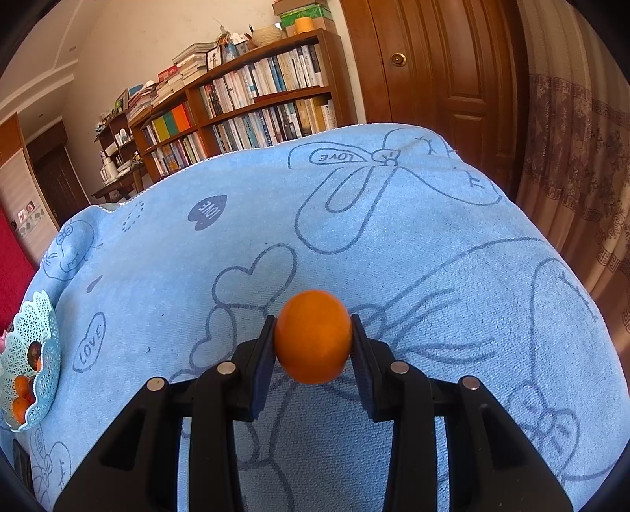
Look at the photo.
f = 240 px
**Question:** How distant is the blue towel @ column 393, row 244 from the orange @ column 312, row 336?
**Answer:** Approximately 120 millimetres.

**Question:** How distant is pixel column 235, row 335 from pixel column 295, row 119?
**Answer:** Approximately 1104 millimetres.

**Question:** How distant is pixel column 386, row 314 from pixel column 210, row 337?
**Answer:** Approximately 125 millimetres.

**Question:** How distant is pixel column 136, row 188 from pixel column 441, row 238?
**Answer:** Approximately 2110 millimetres.

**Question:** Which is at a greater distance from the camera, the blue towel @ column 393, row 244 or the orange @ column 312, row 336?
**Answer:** Probably the blue towel.

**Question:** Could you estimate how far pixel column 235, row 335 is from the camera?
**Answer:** 158 millimetres from the camera.

